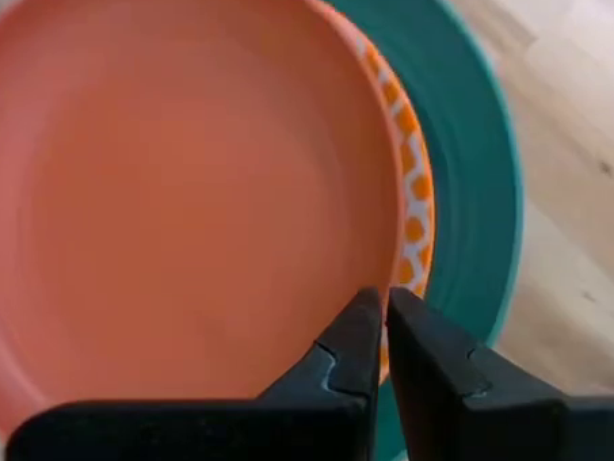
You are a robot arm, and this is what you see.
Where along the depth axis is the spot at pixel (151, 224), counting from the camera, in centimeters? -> 18.7 cm
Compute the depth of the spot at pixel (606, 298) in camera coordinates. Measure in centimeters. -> 17.6 cm
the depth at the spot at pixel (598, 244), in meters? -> 0.178 m
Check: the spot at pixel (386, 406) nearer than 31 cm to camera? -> yes
